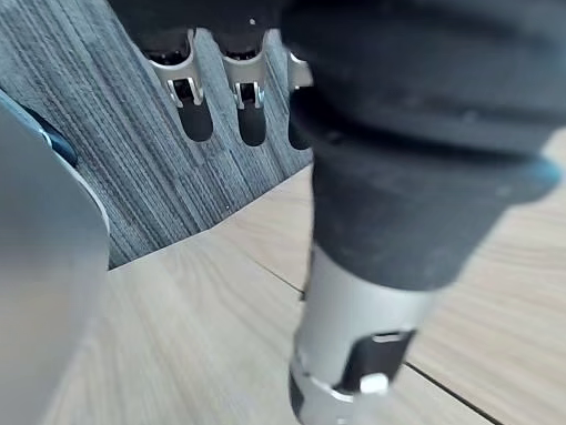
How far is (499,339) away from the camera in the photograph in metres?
0.230

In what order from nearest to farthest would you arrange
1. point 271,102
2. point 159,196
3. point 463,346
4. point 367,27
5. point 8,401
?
point 367,27, point 8,401, point 463,346, point 159,196, point 271,102

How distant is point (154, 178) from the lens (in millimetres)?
614

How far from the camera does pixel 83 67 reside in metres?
0.533

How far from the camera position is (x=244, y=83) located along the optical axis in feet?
0.527

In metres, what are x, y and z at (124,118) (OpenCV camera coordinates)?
(-0.267, -0.160, 0.574)

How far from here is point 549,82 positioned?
0.136ft

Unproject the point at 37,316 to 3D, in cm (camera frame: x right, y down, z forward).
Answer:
(-10.2, 4.3, 14.4)

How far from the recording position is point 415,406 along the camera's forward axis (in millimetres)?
222

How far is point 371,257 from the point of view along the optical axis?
59 millimetres

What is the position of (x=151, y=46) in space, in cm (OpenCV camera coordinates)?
(-4.4, -5.6, 11.3)

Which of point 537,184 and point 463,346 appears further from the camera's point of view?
point 463,346

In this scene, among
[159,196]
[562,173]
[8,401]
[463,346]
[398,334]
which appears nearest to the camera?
[398,334]

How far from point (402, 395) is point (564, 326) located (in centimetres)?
11.5

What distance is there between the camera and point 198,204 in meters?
0.662

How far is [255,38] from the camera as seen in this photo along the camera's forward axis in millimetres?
128

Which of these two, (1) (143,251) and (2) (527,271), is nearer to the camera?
(2) (527,271)

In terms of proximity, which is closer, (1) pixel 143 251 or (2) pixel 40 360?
(2) pixel 40 360

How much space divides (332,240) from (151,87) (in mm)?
615

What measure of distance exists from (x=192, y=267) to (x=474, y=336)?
0.433 m

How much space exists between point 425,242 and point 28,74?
24.86 inches

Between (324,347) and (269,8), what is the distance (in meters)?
0.071

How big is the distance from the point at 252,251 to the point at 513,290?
333 millimetres
